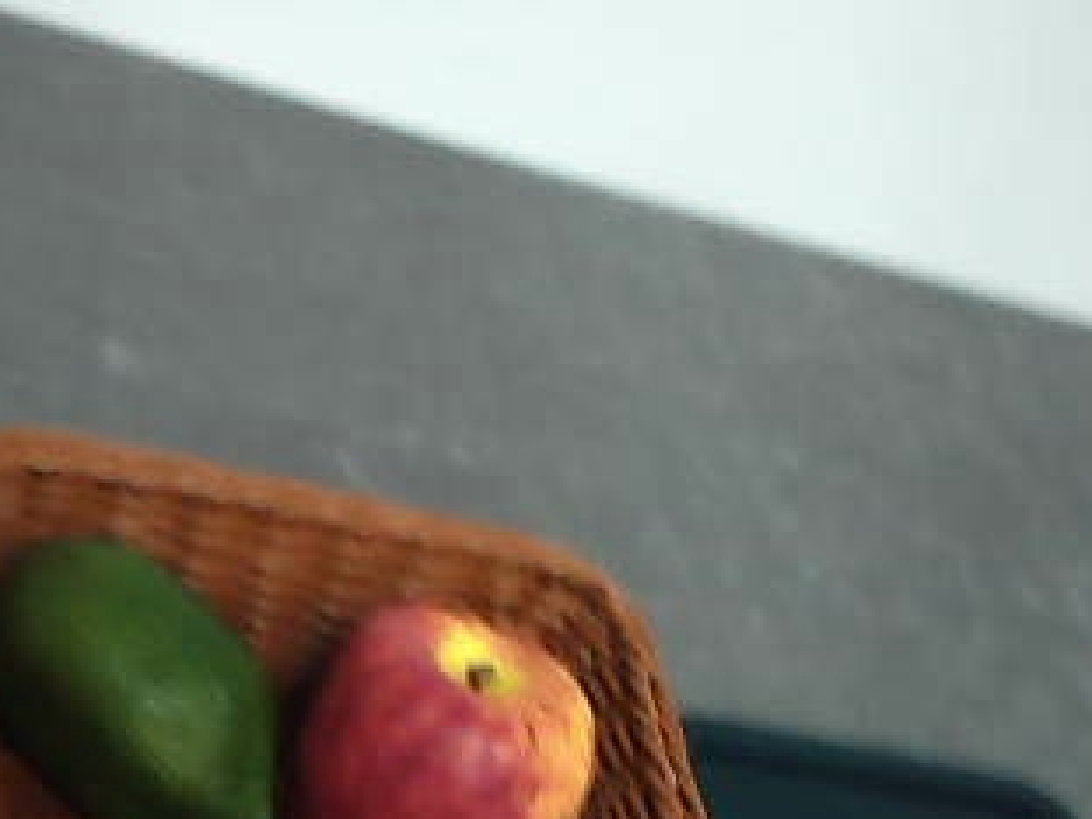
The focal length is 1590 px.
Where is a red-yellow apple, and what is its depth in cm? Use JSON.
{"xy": [446, 740], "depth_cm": 35.4}
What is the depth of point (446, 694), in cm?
35.9
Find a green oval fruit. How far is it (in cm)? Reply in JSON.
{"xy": [127, 694], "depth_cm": 35.5}
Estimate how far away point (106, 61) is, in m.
0.65
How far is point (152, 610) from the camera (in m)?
0.36
